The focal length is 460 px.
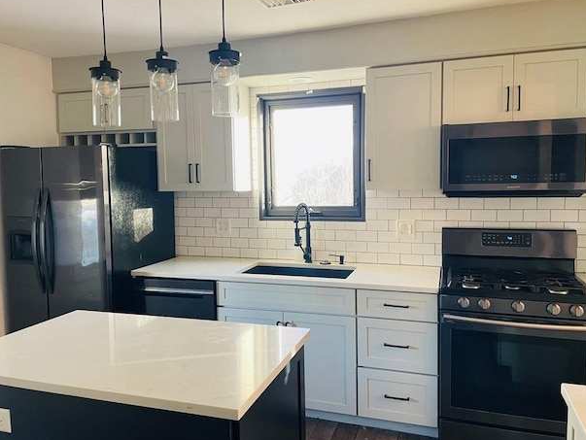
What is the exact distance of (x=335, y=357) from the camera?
272 cm

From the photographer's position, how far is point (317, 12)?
258 cm

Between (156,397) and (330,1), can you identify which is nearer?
(156,397)

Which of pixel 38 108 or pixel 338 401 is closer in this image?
pixel 338 401

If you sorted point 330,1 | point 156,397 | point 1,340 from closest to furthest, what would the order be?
1. point 156,397
2. point 1,340
3. point 330,1

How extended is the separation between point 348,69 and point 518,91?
38.7 inches

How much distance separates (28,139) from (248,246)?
177 centimetres

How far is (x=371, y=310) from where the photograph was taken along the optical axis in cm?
262

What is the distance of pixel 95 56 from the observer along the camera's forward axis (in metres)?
3.42

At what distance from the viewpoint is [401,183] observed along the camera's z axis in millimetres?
2824

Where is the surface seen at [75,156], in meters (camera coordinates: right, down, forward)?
(-1.37, -0.40, 2.93)

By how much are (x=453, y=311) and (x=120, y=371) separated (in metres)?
1.68

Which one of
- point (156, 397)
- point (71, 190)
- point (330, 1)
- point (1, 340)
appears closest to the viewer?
point (156, 397)

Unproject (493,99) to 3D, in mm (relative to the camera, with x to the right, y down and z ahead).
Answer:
(1125, -677, 2605)

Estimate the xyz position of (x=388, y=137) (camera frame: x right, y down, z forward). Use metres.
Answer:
(0.58, -0.50, 2.82)

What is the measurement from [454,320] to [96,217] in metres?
2.19

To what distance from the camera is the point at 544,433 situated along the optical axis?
7.58 feet

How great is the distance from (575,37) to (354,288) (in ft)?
5.86

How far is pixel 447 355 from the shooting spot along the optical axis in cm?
244

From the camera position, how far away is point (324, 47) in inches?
114

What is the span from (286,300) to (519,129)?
1620mm

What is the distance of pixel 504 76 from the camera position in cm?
257
